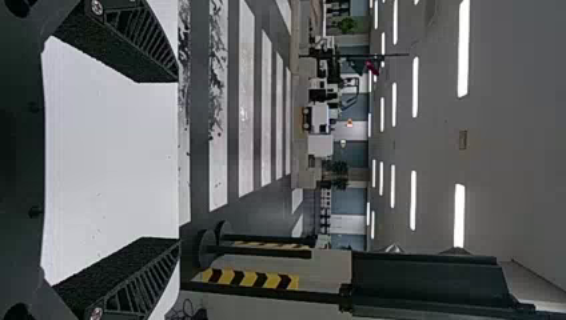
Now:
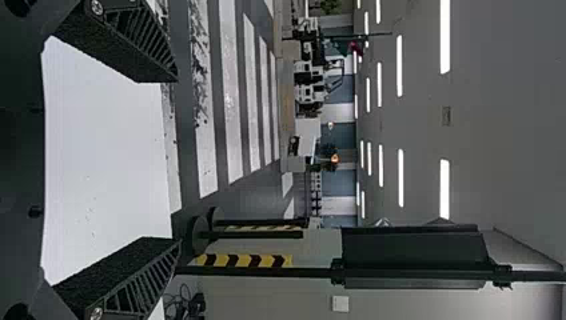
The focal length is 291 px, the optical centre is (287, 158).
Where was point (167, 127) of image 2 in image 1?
[181, 138]
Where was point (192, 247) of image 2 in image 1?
[199, 261]
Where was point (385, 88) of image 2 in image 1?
[399, 108]
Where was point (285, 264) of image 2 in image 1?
[290, 286]
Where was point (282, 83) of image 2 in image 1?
[296, 99]
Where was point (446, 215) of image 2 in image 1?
[461, 242]
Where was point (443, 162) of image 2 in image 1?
[458, 186]
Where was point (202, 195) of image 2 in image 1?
[211, 208]
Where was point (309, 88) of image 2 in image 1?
[323, 105]
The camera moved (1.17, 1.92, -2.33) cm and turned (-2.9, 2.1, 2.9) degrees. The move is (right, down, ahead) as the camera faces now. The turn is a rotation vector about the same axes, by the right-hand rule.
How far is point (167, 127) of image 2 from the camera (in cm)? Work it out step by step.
Match in image 1: (181, 138)
Lens distortion: small
Without the rotation = (181, 138) rotated by (2.9, -2.1, -2.9) degrees = (167, 129)
Disparity in y = 129 - 127 = 2 px, too small to triangulate
Depth by eye ≈ 204.1 cm
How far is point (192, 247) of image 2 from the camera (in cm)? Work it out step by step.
Match in image 1: (199, 261)
Lens distortion: small
Without the rotation = (199, 261) rotated by (2.9, -2.1, -2.9) degrees = (194, 250)
Disparity in y = 250 - 247 = 3 px, too small to triangulate
Depth by eye ≈ 231.7 cm
